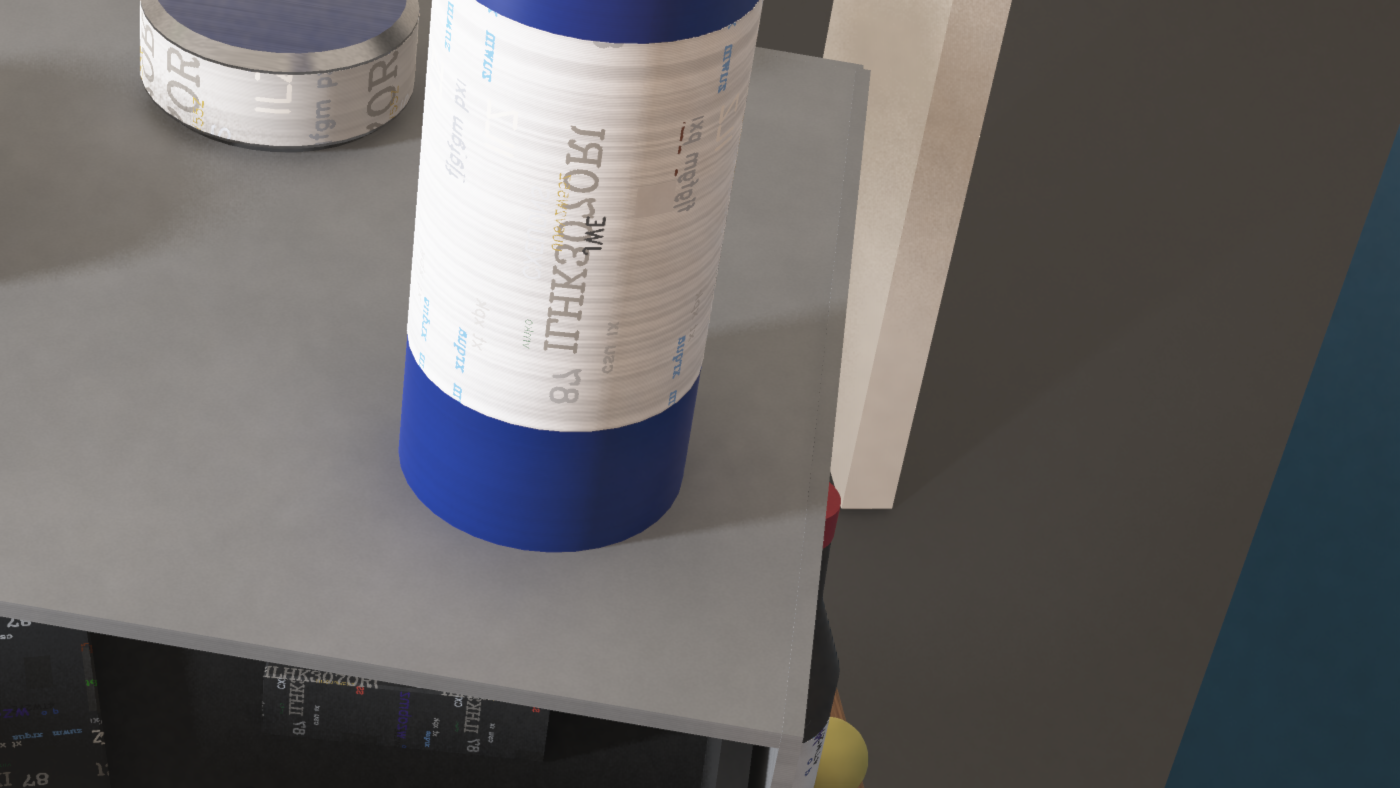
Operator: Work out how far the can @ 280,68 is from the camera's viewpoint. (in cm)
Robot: 75 cm.
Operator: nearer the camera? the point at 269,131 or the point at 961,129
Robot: The point at 269,131.
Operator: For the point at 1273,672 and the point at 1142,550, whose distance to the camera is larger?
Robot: The point at 1142,550.
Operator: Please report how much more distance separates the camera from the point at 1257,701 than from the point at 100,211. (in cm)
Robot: 63 cm.
